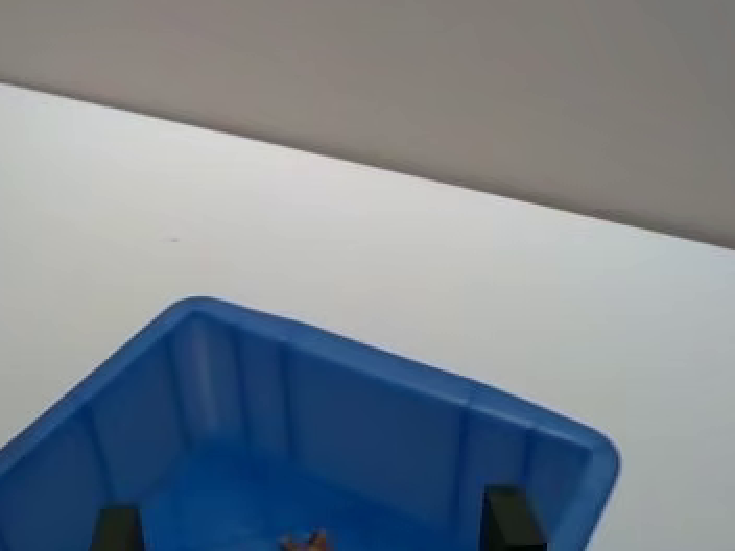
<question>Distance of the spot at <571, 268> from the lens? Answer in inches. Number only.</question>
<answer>18.8</answer>
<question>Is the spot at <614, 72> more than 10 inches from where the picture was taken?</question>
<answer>Yes.</answer>
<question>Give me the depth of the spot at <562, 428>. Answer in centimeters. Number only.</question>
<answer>27.4</answer>
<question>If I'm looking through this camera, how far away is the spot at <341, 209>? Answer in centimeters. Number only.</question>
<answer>53.0</answer>
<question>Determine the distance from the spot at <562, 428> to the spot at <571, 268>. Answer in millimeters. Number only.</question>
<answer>216</answer>
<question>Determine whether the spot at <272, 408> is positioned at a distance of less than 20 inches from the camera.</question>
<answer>Yes.</answer>
